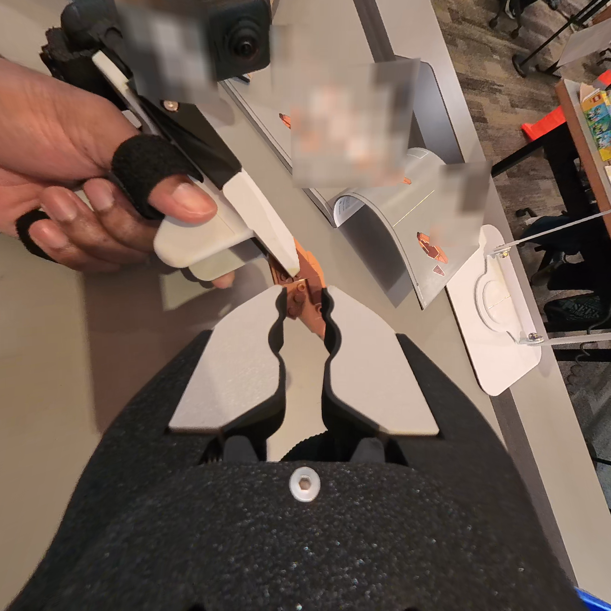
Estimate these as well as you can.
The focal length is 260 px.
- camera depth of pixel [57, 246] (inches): 5
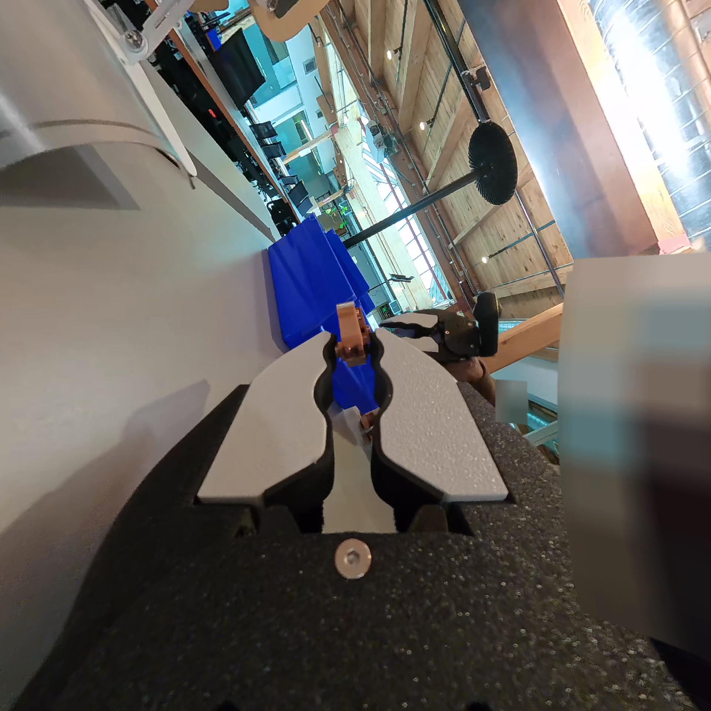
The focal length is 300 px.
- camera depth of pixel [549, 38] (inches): 74
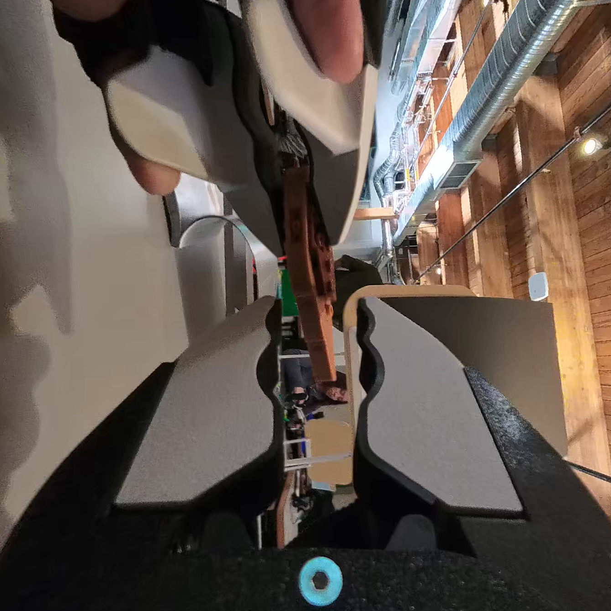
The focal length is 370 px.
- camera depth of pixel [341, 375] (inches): 81
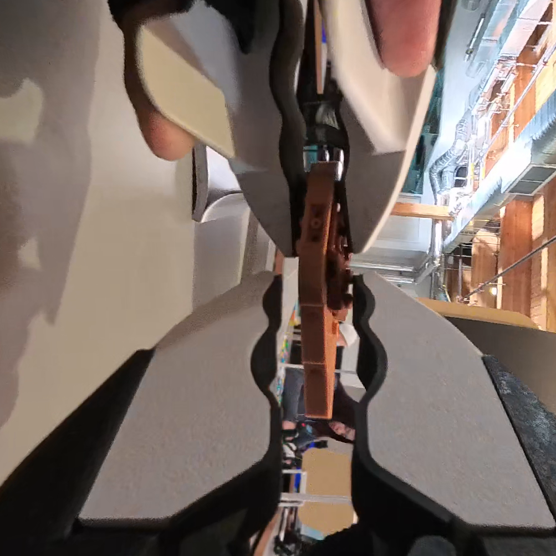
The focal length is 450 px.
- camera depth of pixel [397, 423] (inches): 3
